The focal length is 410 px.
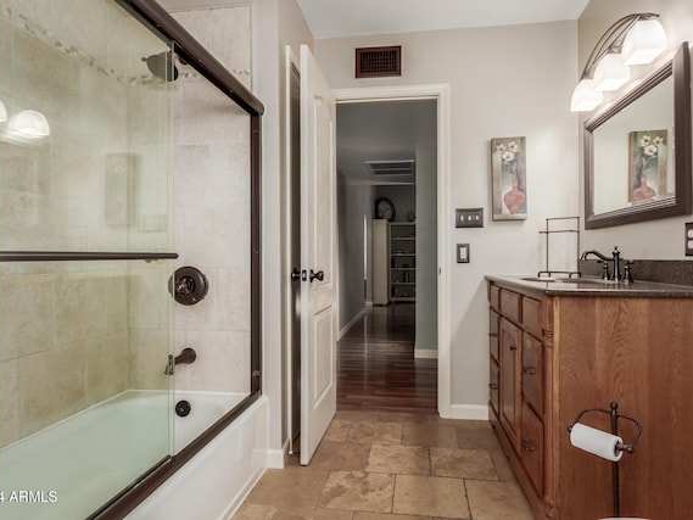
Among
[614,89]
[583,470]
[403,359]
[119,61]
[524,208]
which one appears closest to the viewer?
[583,470]

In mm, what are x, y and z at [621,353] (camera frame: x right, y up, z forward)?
(975, -332, 1420)

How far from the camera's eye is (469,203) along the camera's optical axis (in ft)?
9.00

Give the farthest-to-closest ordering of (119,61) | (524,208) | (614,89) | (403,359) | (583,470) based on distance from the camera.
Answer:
(403,359) > (524,208) > (614,89) > (119,61) > (583,470)

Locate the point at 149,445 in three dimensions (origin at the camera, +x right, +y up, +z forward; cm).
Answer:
(-69, -64, 145)

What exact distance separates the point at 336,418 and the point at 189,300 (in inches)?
51.0

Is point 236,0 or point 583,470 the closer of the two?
point 583,470

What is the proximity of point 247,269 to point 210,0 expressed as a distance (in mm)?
1441

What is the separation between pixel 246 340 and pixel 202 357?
27cm

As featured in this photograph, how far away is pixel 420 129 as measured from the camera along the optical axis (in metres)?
4.13

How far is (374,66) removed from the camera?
2811 mm

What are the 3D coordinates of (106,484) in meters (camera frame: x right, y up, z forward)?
(-0.76, -0.71, 1.32)

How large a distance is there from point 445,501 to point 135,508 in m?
1.26

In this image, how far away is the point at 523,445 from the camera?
1805 millimetres

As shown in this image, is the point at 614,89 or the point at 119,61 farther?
the point at 614,89

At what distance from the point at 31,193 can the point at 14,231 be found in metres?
0.20

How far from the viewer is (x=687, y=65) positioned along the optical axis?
1550 millimetres

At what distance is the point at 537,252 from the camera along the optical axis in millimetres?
2672

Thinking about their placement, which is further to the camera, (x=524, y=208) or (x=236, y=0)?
(x=524, y=208)

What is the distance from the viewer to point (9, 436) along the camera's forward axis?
1554mm

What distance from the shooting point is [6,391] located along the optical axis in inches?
62.0

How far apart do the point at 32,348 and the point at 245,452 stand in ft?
3.19

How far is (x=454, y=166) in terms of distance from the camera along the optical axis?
276 cm
